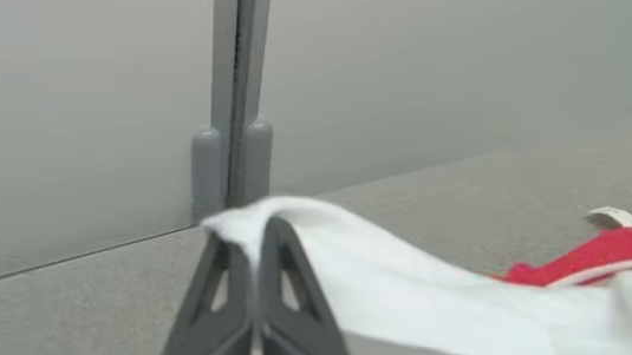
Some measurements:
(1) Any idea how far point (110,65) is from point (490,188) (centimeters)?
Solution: 40.1 centimeters
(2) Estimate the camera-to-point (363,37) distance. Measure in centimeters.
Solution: 76.5 centimeters
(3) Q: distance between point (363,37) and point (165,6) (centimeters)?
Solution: 27.1 centimeters
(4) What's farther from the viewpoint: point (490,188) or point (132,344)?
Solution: Point (490,188)
